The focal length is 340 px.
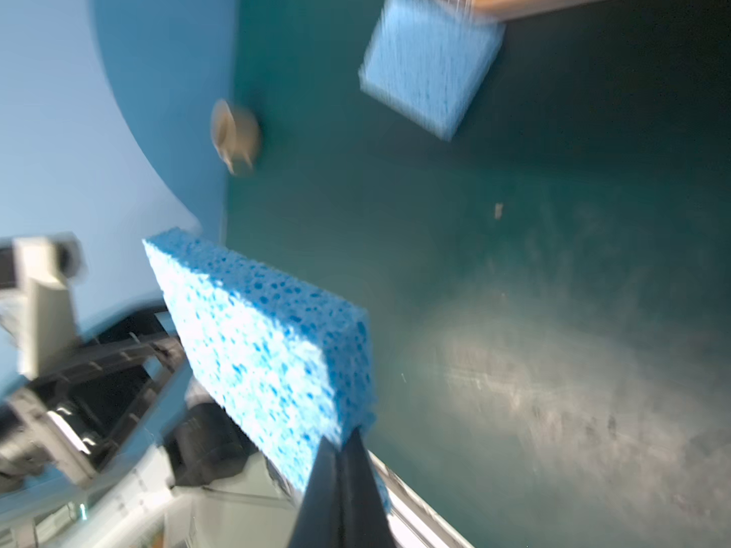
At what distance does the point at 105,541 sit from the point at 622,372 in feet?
1.795

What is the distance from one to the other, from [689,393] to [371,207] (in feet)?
0.877

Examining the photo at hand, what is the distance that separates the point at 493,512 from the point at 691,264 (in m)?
0.217

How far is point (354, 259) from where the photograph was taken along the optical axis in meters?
0.387

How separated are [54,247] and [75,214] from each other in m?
0.427

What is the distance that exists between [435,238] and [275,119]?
0.328 m

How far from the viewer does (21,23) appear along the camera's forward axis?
404 millimetres

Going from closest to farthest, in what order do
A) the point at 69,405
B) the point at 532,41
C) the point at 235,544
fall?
the point at 69,405
the point at 532,41
the point at 235,544

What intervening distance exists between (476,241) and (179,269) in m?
0.237

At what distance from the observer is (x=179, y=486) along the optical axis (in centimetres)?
38.1

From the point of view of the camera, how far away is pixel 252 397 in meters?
0.115

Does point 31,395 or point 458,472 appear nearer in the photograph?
point 31,395

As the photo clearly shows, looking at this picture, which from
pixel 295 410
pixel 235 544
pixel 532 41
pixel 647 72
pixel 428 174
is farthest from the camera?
pixel 235 544

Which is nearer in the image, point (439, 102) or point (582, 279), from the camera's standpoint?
point (582, 279)

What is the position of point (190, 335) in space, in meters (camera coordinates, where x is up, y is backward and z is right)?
(-0.024, -0.137, -0.075)

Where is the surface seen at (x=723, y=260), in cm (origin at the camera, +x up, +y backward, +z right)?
(0.7, -20.3, 19.0)

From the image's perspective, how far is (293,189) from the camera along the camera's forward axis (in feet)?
1.532

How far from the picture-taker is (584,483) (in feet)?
0.819

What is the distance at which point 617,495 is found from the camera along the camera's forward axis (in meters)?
0.239

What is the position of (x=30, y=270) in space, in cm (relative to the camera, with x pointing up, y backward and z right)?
(0.2, -18.8, -20.7)

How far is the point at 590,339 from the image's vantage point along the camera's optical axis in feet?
0.801

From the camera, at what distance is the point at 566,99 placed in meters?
0.246

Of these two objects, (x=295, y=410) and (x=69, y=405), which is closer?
(x=295, y=410)
